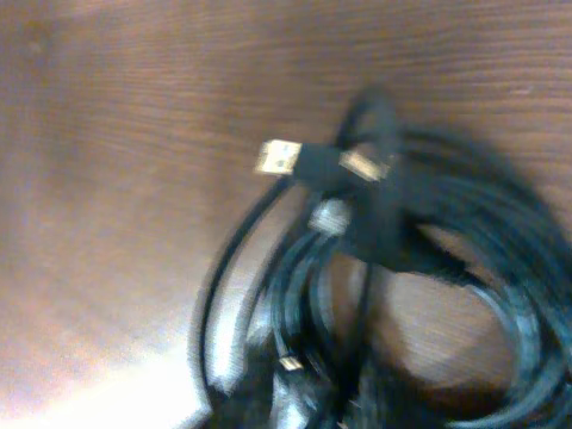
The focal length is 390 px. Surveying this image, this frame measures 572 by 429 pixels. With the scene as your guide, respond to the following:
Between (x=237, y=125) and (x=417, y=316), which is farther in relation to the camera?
(x=237, y=125)

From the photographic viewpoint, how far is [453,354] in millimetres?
146

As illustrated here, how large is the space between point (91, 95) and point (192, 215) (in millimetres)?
146

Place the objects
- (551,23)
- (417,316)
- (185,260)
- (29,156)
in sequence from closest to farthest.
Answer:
(551,23) → (417,316) → (185,260) → (29,156)

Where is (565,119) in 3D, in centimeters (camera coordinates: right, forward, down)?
(8.9, 11.5, -3.0)

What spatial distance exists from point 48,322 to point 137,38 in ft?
0.993

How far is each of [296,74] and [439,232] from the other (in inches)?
3.92

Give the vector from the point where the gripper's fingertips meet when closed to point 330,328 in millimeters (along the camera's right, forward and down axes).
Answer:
(13, 82, 18)

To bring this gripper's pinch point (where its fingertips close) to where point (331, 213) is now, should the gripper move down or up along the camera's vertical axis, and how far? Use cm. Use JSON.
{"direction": "up", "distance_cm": 3.5}

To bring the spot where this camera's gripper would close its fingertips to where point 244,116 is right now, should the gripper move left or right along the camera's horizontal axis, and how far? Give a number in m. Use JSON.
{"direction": "left", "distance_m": 0.028}

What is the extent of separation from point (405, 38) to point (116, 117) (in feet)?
0.721

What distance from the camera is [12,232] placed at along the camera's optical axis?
447 mm

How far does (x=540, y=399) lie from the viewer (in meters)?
0.116

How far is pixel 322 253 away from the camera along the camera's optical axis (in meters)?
0.166

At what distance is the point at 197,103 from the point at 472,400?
20.2 centimetres

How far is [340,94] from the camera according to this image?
6.58 inches

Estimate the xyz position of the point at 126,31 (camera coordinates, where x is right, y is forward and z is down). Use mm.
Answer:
(-107, 268, -124)

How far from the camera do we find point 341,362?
0.561ft

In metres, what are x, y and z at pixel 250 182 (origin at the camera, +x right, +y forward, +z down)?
(-0.018, 0.206, -0.017)

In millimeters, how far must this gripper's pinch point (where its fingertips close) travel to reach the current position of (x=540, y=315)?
75

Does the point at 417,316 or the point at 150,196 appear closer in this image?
the point at 417,316

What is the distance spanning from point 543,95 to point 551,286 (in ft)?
0.200

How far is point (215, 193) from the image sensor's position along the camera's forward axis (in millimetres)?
226

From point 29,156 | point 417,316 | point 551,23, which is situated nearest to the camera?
point 551,23

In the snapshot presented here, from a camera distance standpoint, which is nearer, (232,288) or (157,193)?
(232,288)

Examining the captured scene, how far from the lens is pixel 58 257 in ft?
1.229

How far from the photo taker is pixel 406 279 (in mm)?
155
